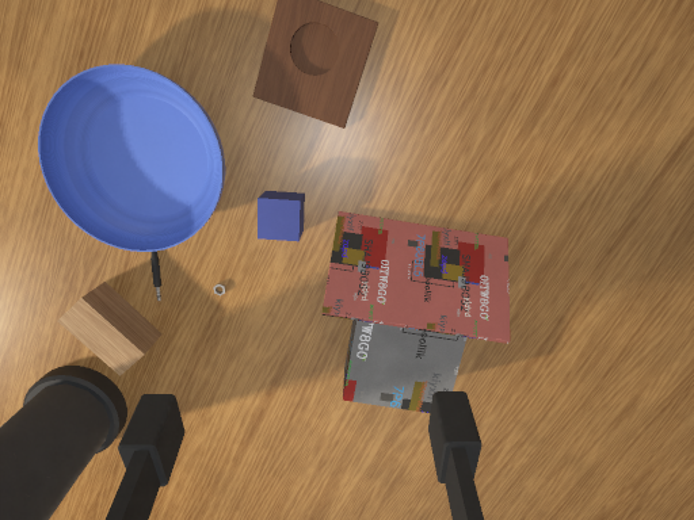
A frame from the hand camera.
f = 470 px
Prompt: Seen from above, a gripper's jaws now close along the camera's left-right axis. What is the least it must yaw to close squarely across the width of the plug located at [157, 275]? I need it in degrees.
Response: 3°

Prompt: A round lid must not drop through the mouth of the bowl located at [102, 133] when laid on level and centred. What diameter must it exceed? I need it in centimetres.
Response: 13 centimeters

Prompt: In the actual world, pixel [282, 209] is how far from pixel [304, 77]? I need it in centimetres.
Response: 10 centimeters

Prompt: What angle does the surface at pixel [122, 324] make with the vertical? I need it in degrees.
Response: 1°

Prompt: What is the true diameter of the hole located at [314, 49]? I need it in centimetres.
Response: 4 centimeters

